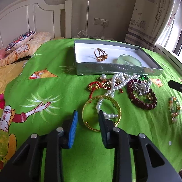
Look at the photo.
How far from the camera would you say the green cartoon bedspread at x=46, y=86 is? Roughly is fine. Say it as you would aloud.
sixteen centimetres
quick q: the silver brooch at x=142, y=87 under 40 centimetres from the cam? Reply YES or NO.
YES
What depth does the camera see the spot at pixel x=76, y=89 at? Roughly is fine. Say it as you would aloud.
sixteen centimetres
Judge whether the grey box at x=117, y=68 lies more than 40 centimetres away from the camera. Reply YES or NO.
NO
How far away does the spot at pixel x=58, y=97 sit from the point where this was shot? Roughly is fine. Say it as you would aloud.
fourteen centimetres
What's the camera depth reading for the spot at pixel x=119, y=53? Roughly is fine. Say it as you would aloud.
twenty-nine centimetres
